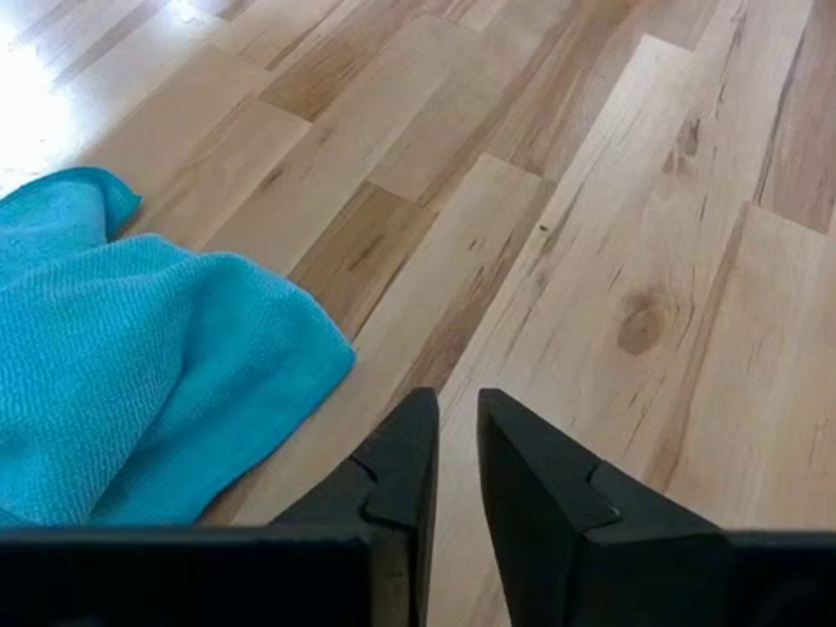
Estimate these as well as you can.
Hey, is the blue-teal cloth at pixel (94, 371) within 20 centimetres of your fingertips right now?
yes

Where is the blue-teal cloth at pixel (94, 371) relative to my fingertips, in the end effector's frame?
11.4 centimetres to the left, then 2.3 centimetres down, then 6.8 centimetres forward

